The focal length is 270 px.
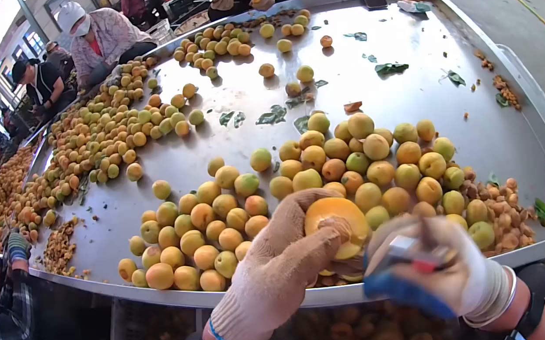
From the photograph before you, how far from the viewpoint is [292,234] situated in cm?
21.8

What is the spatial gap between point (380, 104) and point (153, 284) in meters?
0.565

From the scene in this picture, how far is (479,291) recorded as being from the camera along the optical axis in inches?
5.42

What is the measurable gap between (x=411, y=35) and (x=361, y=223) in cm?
67.5

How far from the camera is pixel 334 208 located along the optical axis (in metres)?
0.225

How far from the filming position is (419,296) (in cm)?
13.6

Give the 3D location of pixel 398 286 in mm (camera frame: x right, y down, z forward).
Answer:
(75, 72, 140)

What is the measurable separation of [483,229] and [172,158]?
684 mm

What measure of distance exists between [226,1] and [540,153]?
108.3cm

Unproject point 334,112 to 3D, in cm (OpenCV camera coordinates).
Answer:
(12.9, -12.3, 54.9)

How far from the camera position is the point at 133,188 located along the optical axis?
664 mm

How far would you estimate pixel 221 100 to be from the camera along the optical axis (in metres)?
0.711

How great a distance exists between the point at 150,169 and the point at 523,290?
78.8 cm

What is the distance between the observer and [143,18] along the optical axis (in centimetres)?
229.5

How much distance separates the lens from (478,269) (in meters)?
0.143

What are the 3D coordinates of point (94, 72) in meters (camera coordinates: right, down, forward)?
(-0.982, -0.524, 1.139)

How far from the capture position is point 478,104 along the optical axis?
1.447 feet

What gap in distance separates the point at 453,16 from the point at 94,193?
1.255m
